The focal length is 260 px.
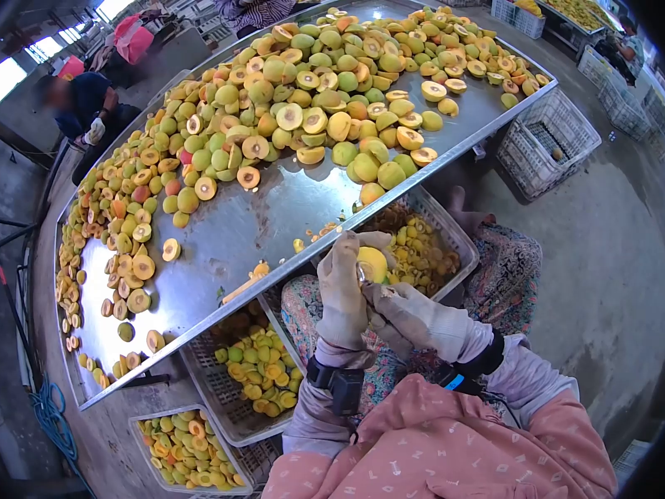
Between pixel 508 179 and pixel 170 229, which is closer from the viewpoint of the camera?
pixel 170 229

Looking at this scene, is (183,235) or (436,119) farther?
(183,235)

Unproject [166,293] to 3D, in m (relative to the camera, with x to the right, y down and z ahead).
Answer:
(-0.437, 0.120, 0.568)

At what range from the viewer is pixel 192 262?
58.0 centimetres

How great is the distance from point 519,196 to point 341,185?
2.637 feet

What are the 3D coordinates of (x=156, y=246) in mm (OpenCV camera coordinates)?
(-511, -7, 616)

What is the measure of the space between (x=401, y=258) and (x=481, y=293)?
0.274 meters

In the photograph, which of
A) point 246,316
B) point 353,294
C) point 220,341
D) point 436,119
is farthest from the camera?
point 246,316

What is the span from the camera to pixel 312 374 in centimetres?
30.6

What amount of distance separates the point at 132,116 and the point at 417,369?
4.955ft

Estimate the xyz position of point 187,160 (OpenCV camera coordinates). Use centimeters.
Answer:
(-41.1, -25.4, 61.3)

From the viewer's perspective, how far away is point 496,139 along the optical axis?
82.7cm

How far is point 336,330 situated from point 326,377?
0.235 feet

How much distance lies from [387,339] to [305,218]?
33.9 cm

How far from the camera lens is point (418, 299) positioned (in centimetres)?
27.9

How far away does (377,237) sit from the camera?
0.963 feet

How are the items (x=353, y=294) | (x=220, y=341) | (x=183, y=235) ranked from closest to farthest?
1. (x=353, y=294)
2. (x=183, y=235)
3. (x=220, y=341)

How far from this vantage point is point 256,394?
0.725m

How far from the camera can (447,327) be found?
0.259 metres

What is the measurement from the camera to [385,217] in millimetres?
778

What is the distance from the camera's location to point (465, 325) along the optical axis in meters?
0.254

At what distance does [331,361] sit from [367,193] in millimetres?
344
